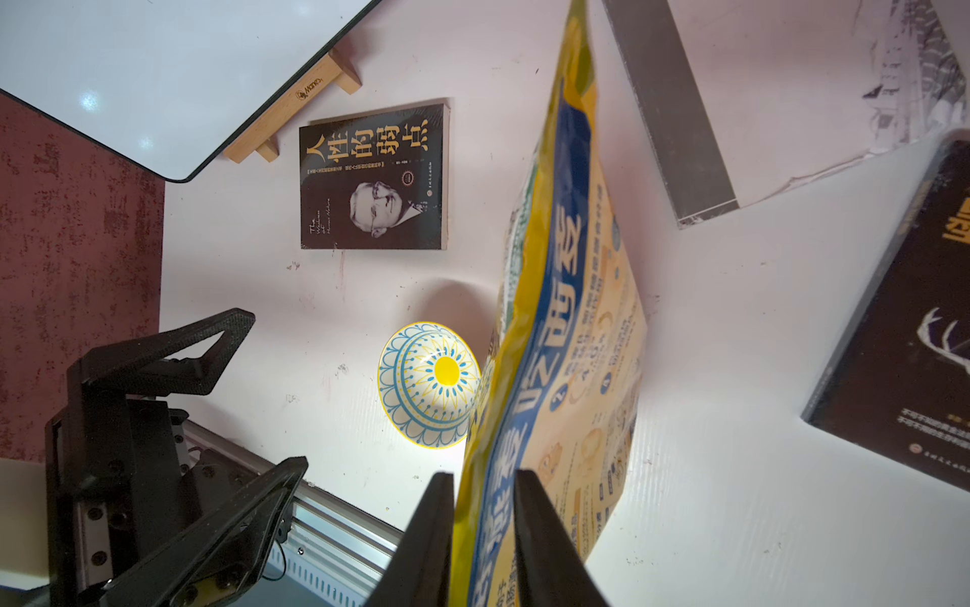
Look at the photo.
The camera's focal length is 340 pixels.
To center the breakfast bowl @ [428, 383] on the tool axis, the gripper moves 62 millimetres to the left and 171 millimetres down.
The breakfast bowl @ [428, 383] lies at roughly 393 millimetres from the camera.
